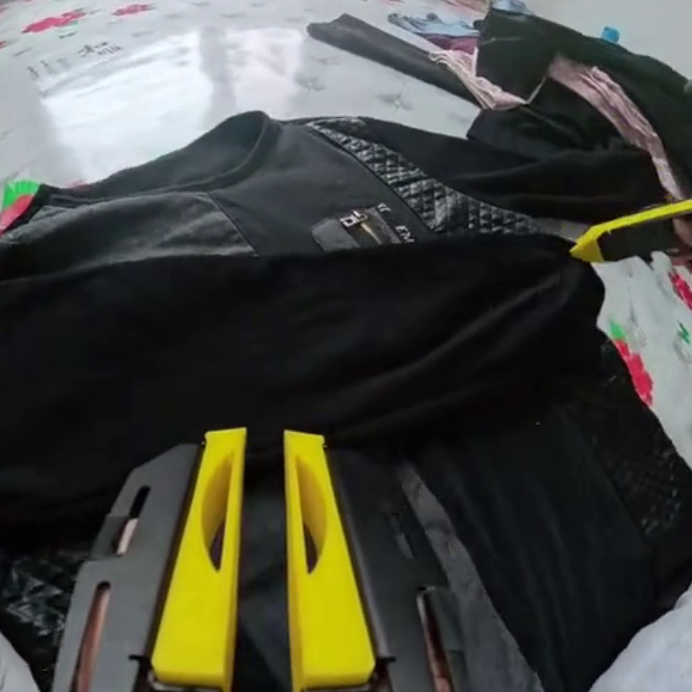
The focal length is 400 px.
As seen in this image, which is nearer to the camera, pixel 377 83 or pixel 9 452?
pixel 9 452

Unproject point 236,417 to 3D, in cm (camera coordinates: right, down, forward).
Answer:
(-6.2, 4.0, 21.8)

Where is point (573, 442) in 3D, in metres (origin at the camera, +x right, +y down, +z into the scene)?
(0.182, 0.066, 0.284)

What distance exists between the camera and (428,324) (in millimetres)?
273

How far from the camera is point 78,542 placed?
163mm

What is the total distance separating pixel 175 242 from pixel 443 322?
0.669ft

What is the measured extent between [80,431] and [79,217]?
17.6 cm

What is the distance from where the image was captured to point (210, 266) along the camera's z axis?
25.5 centimetres

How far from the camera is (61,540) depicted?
16.1 centimetres

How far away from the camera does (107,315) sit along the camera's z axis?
0.22 meters

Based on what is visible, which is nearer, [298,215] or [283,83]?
[298,215]

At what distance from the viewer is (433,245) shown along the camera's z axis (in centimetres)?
29.7

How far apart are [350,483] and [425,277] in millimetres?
216

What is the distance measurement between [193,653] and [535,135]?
725 millimetres

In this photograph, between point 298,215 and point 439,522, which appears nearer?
point 439,522

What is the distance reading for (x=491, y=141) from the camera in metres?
0.51

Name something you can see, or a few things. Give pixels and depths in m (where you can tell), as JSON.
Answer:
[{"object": "black long sleeve", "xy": [255, 311], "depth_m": 0.252}, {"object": "flowered bed", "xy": [155, 56]}]

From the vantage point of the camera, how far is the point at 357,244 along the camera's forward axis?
31.8 centimetres
